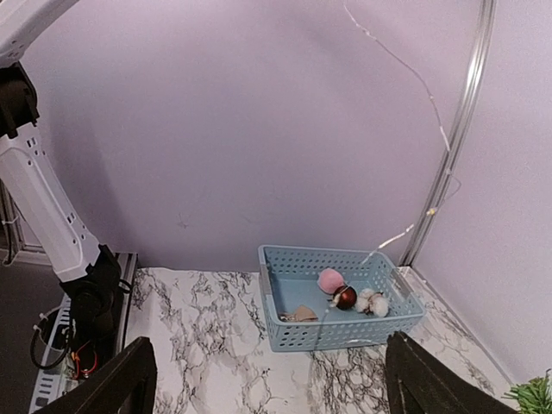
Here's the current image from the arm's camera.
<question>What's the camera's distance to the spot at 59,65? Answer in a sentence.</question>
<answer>The spot at 59,65 has a depth from the camera of 404 millimetres.</answer>
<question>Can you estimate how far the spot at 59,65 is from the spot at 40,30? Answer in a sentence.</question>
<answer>A straight line from the spot at 40,30 to the spot at 59,65 would be 249 millimetres long.</answer>
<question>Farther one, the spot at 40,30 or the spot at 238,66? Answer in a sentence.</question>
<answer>Of the pair the spot at 40,30 and the spot at 238,66, the one farther out is the spot at 238,66.</answer>
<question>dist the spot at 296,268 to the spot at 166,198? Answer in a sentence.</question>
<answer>distance from the spot at 296,268 to the spot at 166,198 is roughly 305 millimetres</answer>
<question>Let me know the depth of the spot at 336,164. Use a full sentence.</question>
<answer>The distance from the camera to the spot at 336,164 comes out to 627 millimetres.</answer>
